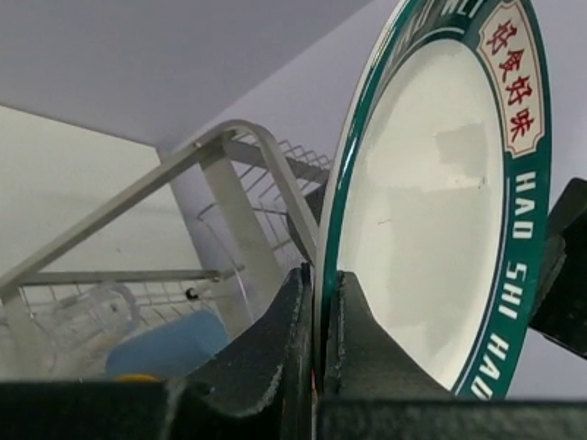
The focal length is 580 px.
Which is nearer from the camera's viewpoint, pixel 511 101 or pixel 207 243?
pixel 511 101

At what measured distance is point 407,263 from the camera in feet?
0.695

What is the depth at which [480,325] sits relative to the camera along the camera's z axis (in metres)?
0.263

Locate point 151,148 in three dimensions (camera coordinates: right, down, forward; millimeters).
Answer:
(-269, -138, 1125)

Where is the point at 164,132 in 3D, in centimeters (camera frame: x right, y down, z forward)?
(-24.0, -16.6, 110.6)

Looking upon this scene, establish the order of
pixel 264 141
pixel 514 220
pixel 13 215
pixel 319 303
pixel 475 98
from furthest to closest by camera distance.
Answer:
pixel 13 215 → pixel 264 141 → pixel 514 220 → pixel 475 98 → pixel 319 303

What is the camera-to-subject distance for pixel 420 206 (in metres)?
0.216

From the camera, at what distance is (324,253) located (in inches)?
5.24

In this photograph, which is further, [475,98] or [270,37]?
[270,37]

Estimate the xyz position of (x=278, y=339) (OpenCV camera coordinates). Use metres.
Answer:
(-0.002, 0.020, 0.097)

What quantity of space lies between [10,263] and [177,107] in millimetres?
427

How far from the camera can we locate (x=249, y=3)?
87.9cm

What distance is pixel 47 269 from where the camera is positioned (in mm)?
774

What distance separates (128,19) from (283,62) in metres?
0.316

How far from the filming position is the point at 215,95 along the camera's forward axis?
1.063 metres

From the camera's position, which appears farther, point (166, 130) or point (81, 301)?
point (166, 130)

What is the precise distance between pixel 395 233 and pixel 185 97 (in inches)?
34.88

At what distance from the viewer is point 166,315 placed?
0.913 meters

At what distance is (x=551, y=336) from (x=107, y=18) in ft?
2.312

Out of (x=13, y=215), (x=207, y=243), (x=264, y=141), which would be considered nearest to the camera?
(x=264, y=141)

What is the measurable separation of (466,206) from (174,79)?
81.5cm

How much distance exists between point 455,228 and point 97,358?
1.720ft

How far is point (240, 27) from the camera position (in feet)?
3.021
